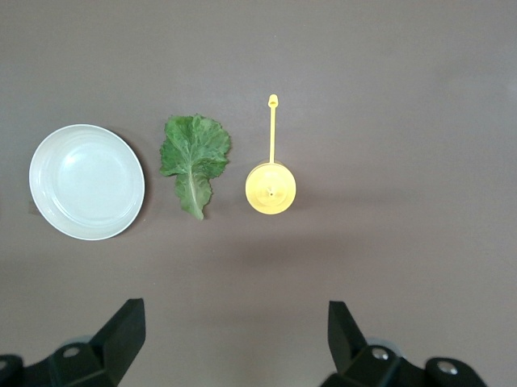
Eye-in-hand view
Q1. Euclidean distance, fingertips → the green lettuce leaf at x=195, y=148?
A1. The fingertips are 39.4 cm from the green lettuce leaf at x=195, y=148.

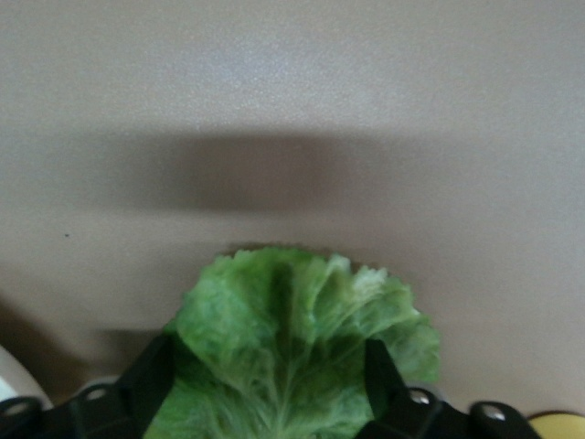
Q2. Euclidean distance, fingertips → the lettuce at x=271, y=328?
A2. The fingertips are 3.3 cm from the lettuce at x=271, y=328.

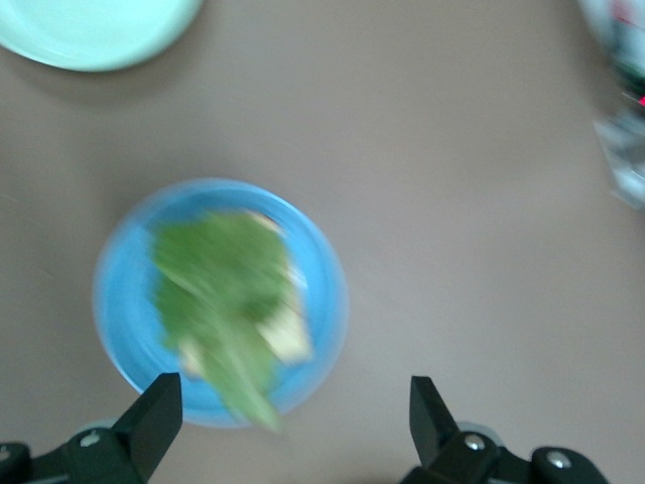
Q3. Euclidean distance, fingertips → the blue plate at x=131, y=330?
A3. The fingertips are 22.6 cm from the blue plate at x=131, y=330.

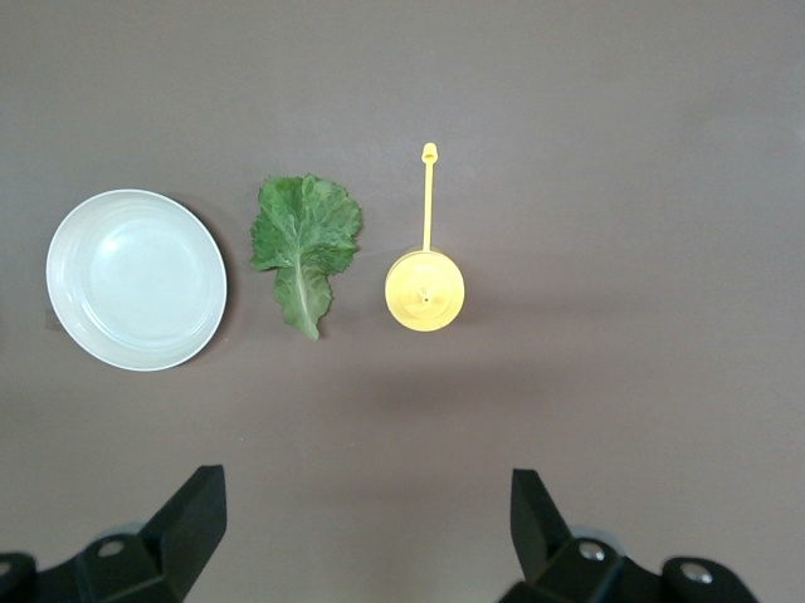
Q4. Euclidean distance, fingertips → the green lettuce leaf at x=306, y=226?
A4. The fingertips are 39.2 cm from the green lettuce leaf at x=306, y=226.

